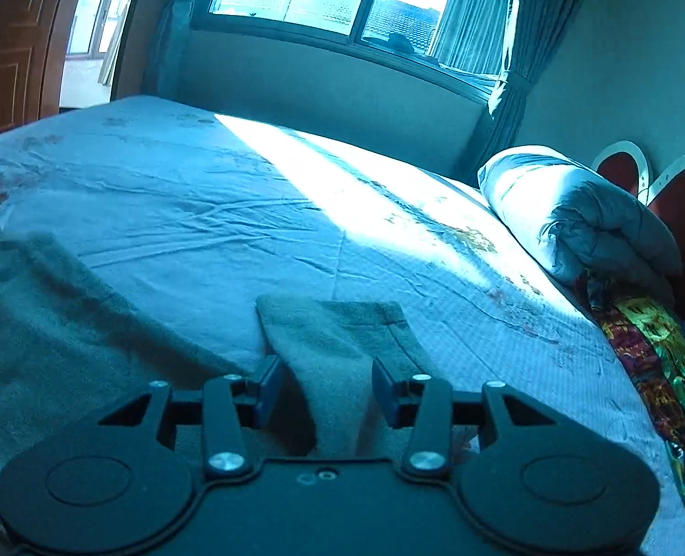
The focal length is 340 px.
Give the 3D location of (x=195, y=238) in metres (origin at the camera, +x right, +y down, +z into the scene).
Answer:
(-0.161, -0.044, 0.347)

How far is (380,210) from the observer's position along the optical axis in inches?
22.98

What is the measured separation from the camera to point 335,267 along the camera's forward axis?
0.383 metres

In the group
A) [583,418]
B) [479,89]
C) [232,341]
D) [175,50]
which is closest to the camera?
[232,341]

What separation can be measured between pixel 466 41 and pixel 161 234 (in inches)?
95.85

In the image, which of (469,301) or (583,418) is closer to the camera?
(583,418)

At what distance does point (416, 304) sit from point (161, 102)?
1.196 metres

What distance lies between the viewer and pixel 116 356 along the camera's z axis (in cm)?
18.4

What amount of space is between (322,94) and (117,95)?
1.160 metres

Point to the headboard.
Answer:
(629, 170)

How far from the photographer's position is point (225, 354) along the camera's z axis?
0.751ft

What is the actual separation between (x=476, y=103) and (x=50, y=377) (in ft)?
5.987

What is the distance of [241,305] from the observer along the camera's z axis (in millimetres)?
284

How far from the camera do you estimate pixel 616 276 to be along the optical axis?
57.8 cm

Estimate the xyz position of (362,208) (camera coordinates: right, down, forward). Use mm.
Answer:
(35, -118, 571)

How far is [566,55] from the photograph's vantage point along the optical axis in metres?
1.166

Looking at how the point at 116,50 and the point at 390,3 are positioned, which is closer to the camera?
the point at 390,3

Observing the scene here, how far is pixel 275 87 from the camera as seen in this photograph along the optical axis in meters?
1.400
